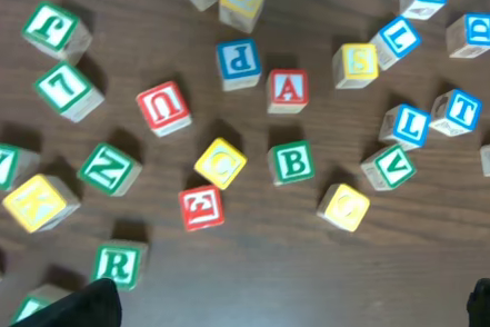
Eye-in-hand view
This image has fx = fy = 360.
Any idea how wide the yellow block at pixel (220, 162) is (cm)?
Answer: Around 3.0 cm.
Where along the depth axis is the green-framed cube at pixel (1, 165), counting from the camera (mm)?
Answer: Around 249 mm.
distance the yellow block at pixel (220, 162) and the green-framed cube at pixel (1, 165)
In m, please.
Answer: Around 0.150 m.
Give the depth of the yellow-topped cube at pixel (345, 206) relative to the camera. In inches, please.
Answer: Around 11.6 in.
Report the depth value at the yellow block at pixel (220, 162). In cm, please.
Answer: Around 27.8 cm.
